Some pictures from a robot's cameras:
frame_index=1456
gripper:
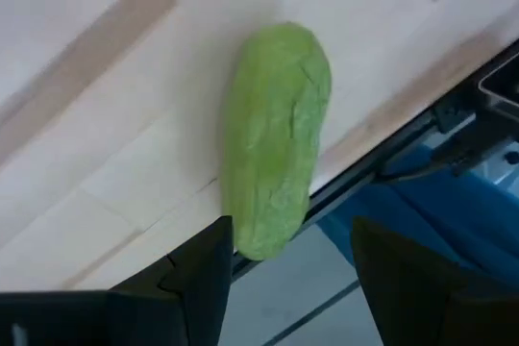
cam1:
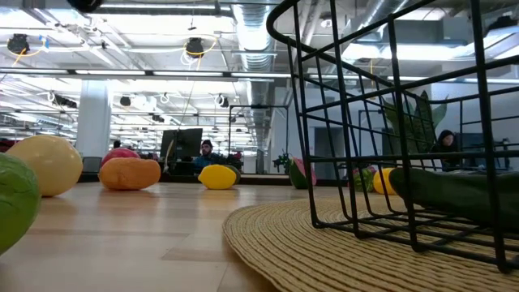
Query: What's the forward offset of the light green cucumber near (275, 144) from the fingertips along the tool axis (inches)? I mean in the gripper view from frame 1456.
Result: roughly 1.3 in
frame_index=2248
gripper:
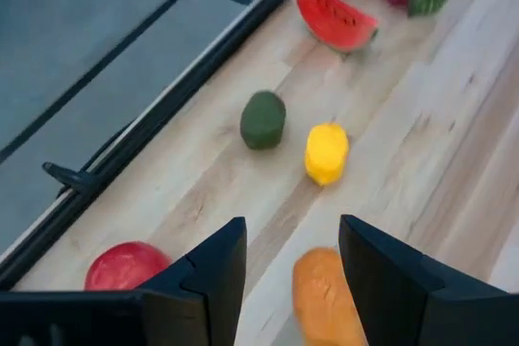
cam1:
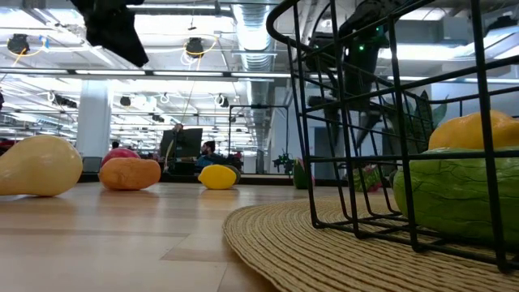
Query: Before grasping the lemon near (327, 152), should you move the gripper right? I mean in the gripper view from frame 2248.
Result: yes
